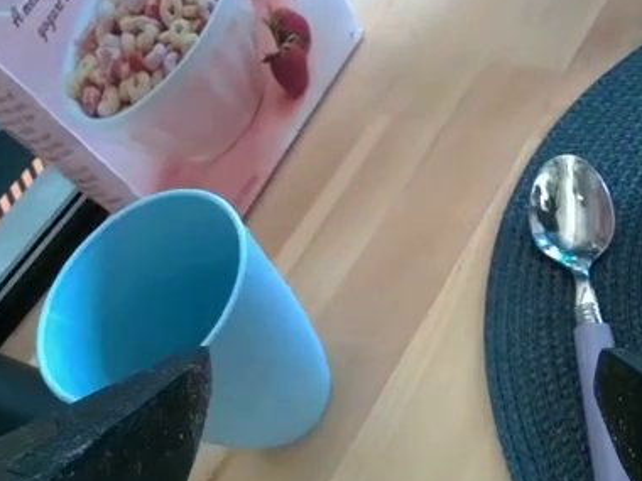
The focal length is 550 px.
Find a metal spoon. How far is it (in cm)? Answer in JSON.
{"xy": [573, 223], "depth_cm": 22.8}
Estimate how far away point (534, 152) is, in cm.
27.0
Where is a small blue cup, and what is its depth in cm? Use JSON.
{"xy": [184, 324], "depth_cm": 22.0}
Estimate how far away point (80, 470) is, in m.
0.065
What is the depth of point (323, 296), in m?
0.273
